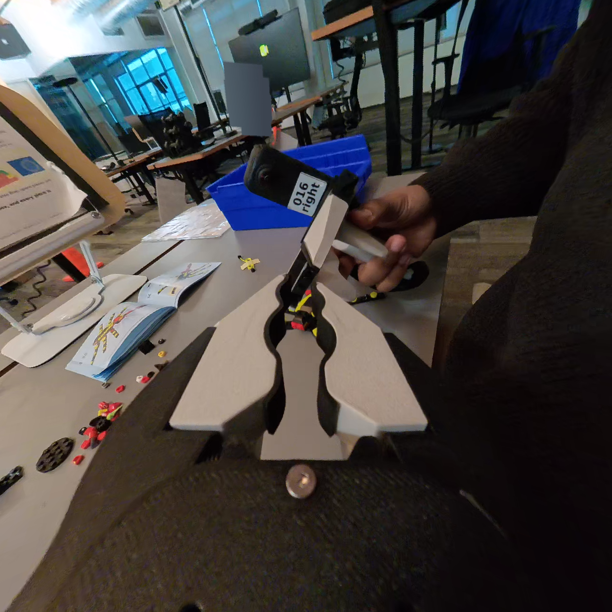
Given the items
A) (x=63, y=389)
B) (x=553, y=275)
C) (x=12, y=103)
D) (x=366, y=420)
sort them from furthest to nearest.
(x=12, y=103) → (x=63, y=389) → (x=553, y=275) → (x=366, y=420)

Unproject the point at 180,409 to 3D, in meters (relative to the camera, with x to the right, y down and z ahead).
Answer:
(-0.033, 0.027, 0.067)

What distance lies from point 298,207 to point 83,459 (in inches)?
13.01

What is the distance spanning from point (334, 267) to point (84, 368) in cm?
36.4

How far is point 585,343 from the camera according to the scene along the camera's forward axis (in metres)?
0.129

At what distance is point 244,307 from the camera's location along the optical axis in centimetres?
10.7

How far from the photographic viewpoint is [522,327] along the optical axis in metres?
0.165

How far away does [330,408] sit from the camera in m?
0.072

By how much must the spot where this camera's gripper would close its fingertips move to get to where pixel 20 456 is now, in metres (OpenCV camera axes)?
(-0.303, 0.174, 0.119)

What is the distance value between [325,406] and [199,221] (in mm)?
760

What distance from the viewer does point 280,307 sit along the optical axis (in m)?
0.107

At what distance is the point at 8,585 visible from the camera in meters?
0.187

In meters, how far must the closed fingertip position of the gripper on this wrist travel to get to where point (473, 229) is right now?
1.880

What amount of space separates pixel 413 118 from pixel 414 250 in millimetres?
2431

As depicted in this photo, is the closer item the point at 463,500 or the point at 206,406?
the point at 463,500

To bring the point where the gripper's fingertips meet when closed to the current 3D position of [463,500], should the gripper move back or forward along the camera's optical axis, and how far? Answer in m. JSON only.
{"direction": "back", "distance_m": 0.105}

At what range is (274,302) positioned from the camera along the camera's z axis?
0.360 ft

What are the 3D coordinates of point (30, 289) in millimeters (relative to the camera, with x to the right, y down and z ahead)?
(-3019, -180, 2817)

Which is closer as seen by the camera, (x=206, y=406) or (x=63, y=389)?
(x=206, y=406)

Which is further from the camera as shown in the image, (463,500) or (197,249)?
(197,249)

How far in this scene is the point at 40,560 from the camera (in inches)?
7.65

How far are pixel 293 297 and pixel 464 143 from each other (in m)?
0.276

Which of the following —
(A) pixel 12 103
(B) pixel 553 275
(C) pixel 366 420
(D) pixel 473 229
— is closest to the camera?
(C) pixel 366 420

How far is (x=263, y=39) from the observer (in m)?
4.726

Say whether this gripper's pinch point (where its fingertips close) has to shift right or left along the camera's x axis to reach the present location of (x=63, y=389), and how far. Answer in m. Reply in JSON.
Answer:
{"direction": "left", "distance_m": 0.317}

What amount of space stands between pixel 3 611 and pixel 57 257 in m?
2.075

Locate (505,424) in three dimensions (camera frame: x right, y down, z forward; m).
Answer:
(0.112, 0.067, 0.144)
